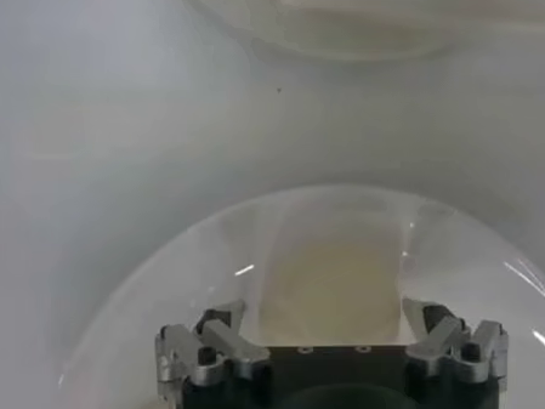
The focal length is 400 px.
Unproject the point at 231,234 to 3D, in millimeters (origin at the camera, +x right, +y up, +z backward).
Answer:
(-23, -17, -227)

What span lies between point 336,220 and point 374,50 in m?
0.11

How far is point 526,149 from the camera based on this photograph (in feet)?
0.79

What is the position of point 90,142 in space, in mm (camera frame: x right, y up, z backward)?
(-105, 36, -241)

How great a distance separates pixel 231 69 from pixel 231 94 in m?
0.01

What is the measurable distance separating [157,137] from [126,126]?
1.8 cm

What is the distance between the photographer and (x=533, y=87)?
241mm

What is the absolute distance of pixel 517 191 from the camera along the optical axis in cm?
23.9

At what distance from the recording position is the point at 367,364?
0.15m

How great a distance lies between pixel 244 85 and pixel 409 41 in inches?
4.12

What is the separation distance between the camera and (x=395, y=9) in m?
0.24

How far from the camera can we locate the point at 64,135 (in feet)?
0.79

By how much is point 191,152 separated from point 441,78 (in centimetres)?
15.9

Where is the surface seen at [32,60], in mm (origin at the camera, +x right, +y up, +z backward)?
(-138, 83, -244)

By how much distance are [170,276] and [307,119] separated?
4.71 inches

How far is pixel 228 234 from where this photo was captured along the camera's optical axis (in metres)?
0.23

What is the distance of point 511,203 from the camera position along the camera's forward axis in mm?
238

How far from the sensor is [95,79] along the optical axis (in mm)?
243
